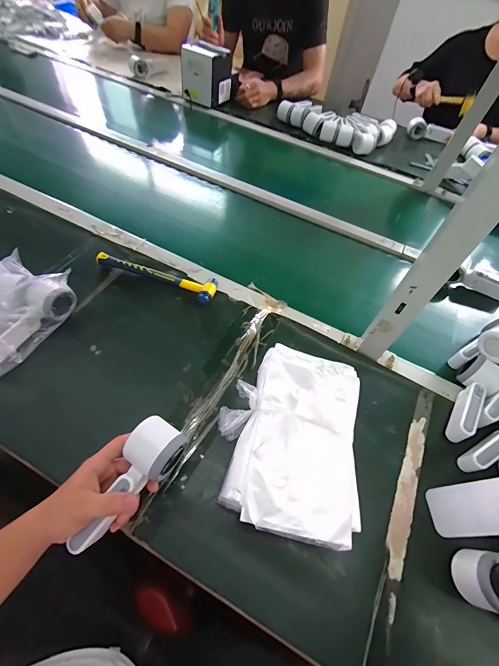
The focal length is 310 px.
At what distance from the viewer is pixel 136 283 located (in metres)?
0.605

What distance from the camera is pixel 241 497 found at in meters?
0.385

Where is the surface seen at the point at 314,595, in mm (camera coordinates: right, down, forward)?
(77, 314, 371)

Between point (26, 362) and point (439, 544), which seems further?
point (26, 362)

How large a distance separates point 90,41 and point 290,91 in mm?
975

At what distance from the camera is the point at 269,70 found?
1339 mm

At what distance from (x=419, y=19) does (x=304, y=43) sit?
780mm

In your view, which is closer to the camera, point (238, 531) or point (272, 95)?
point (238, 531)

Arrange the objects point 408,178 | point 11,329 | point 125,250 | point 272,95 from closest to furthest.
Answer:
point 11,329
point 125,250
point 408,178
point 272,95

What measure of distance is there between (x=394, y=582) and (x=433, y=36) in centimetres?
218.4

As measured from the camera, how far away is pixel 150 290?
1.960ft

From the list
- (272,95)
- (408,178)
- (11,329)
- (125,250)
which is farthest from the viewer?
(272,95)

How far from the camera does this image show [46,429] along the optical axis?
0.528 metres

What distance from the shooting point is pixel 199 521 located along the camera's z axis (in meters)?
0.403

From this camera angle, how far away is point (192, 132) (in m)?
1.205

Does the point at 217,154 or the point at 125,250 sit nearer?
the point at 125,250

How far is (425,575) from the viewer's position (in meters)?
0.413

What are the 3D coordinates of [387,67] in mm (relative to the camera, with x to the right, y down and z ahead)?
(776, -1488, 1746)

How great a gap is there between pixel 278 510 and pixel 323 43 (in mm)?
1606

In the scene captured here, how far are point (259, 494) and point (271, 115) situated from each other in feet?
4.361

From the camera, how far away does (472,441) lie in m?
0.490

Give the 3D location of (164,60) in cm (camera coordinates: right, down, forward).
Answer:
(-33.7, -107.3, 122.4)

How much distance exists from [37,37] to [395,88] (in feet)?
4.852
